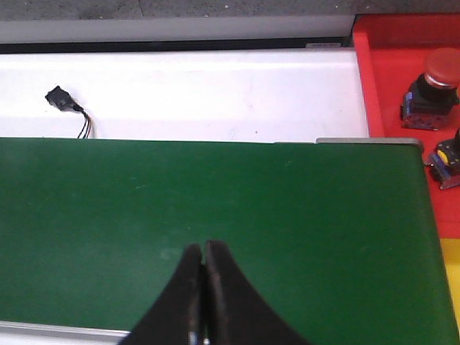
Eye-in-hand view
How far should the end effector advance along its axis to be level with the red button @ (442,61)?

22.6 cm.

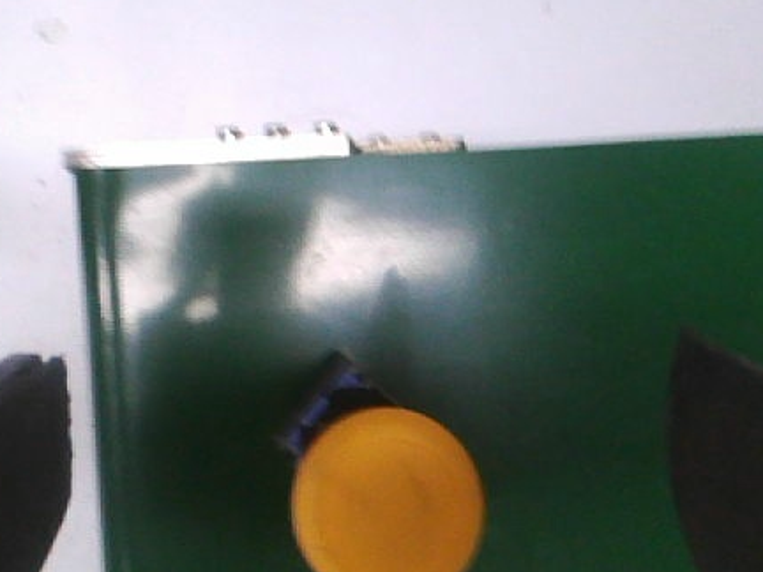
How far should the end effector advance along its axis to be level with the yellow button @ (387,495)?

3.8 cm.

